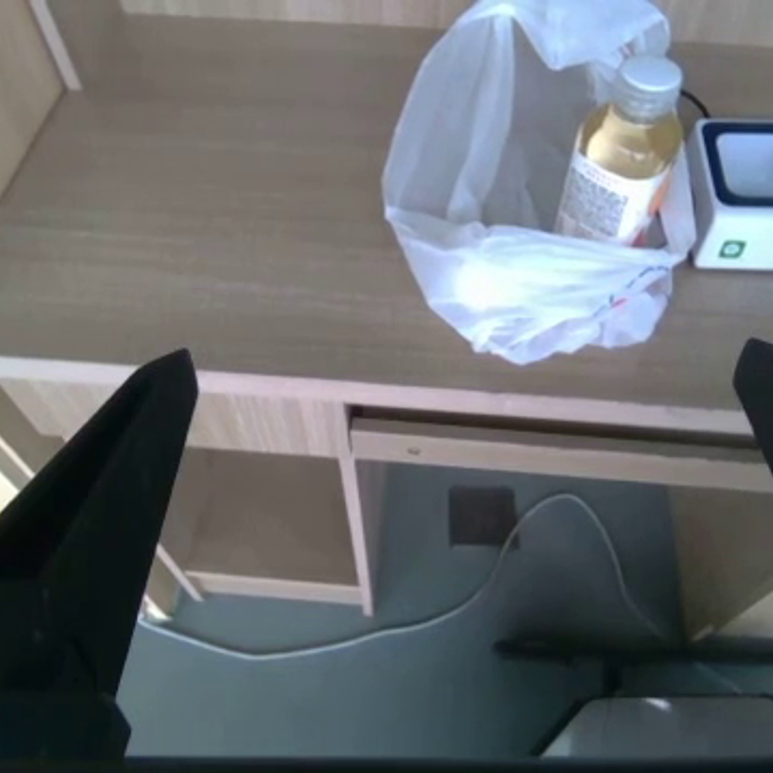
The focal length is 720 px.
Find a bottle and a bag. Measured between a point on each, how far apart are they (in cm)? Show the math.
Bottle: at (628, 140), depth: about 44.3 cm
Bag: at (542, 293), depth: about 47.0 cm
Gap in the image plane: about 10.3 cm
Depth gap = 47.0 - 44.3 = 2.7 cm
Distance = sqrt(gap in the image plane^2 + depth gap^2) = sqrt(10.3^2 + 2.7^2) = 10.6 cm
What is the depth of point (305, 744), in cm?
102.0
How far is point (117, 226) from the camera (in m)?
0.59
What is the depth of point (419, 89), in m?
0.58
